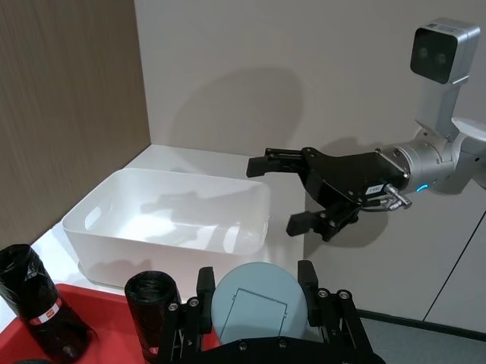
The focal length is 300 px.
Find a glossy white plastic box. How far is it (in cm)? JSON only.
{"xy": [172, 223], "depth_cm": 61.0}
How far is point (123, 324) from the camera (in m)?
0.389
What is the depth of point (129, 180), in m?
0.579
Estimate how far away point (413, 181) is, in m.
0.305
